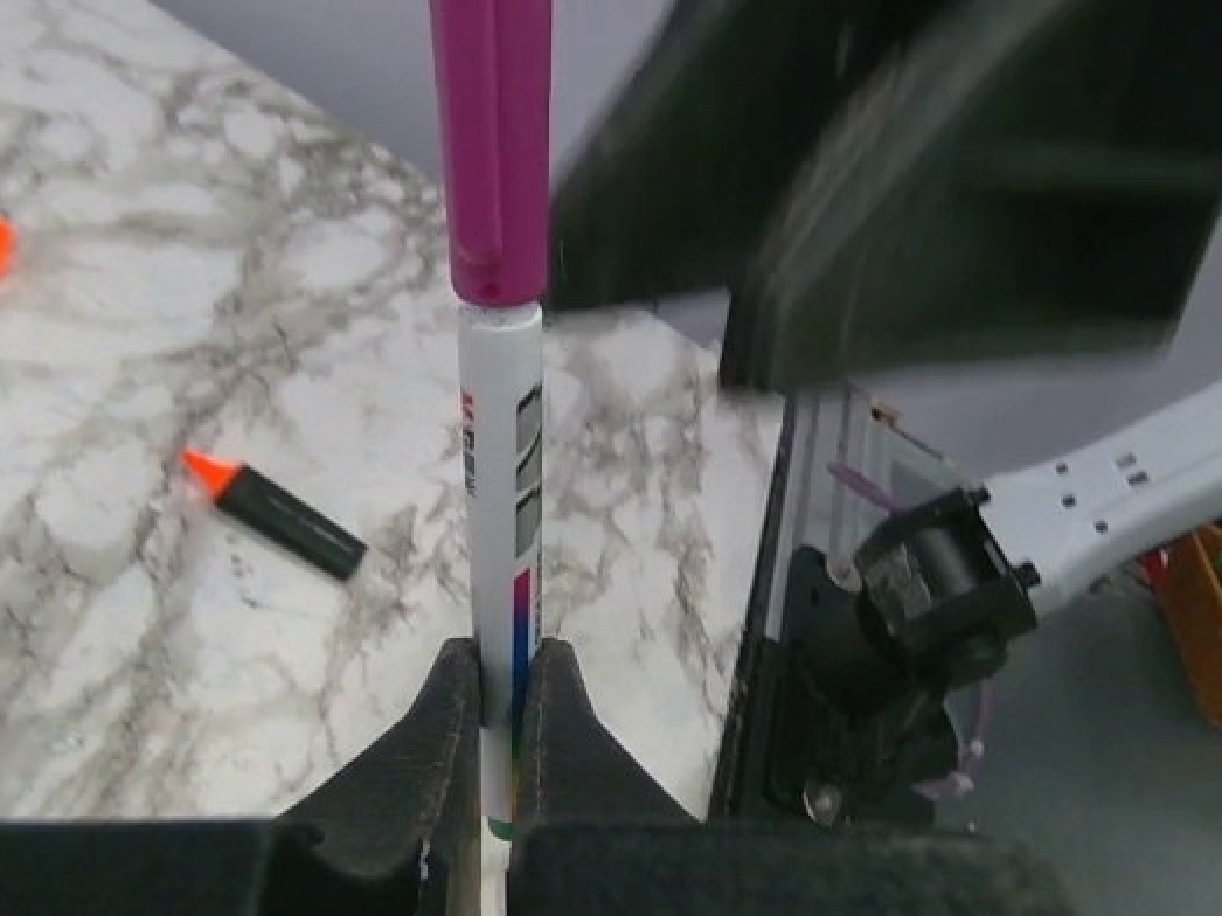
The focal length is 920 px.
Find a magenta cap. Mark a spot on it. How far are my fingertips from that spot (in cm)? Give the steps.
Where the fingertips would meet: pixel (515, 663), depth ≈ 14.9 cm
Magenta cap: pixel (489, 19), depth ≈ 8.3 cm
Forward = object depth - fingertip depth = 8.3 - 14.9 = -6.6 cm
Right of the fingertips ≈ 0.1 cm
Down from the fingertips ≈ -6.7 cm
Distance = √(forward² + right² + down²) = √((-6.6)² + 0.1² + (-6.7)²) = 9.4 cm
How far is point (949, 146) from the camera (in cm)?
9.9
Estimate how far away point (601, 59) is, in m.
0.64
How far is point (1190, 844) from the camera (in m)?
0.63
